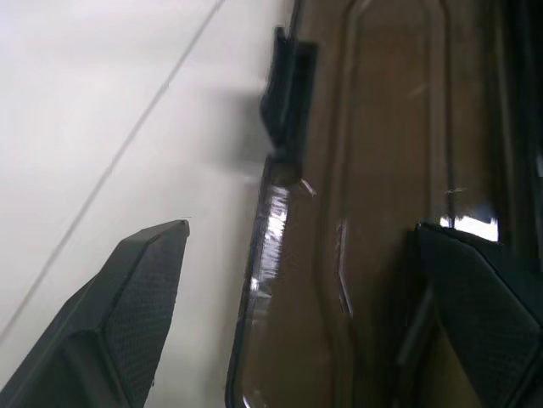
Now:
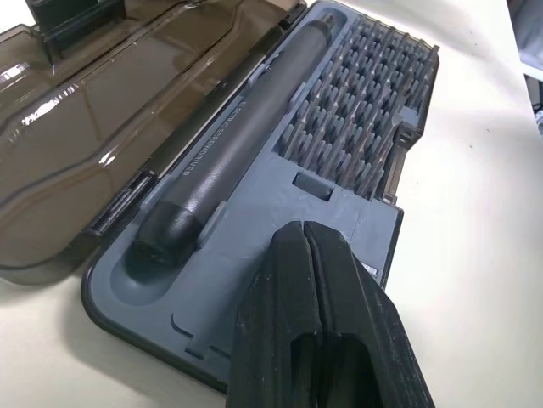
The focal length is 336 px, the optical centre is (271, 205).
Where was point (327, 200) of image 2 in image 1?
out of view
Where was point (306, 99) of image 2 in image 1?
out of view
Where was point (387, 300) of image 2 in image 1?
on the gripper
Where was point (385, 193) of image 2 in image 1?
out of view
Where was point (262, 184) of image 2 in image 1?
out of view
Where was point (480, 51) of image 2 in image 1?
out of view
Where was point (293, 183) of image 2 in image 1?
out of view
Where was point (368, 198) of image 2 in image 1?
out of view
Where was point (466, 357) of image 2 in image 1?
out of view
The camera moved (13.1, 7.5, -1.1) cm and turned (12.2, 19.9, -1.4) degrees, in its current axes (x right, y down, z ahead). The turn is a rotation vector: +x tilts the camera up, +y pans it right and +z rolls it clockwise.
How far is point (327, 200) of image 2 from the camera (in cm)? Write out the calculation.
Match in image 1: out of view, so can't triangulate
Depth by eye: about 11.5 cm
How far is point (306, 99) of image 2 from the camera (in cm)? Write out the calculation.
Match in image 1: out of view, so can't triangulate
Depth by eye: about 13.9 cm
